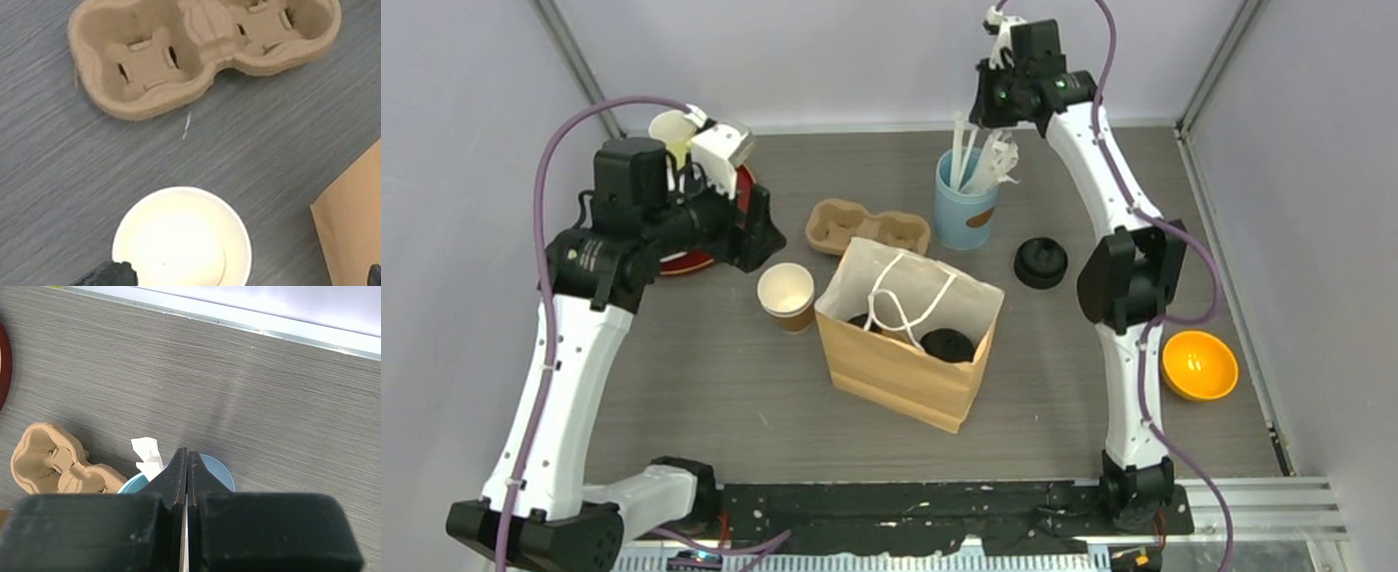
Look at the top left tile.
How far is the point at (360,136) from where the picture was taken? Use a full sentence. From the viewpoint of this photo, the point at (360,136) is 47.5cm away.
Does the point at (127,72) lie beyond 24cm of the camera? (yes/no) Yes.
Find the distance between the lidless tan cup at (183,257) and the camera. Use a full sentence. From where the picture was taken, the lidless tan cup at (183,257) is about 37.8cm away.
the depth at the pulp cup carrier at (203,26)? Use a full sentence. From the lens, the pulp cup carrier at (203,26) is about 44.4cm away.
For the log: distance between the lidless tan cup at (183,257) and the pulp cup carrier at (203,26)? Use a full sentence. The real-world distance between the lidless tan cup at (183,257) and the pulp cup carrier at (203,26) is approximately 18.2cm.
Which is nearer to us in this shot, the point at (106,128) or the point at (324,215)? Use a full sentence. Of the point at (106,128) and the point at (324,215), nearest the camera position is the point at (324,215).
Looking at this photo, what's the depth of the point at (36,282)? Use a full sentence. The picture puts the point at (36,282) at a depth of 44.9cm.
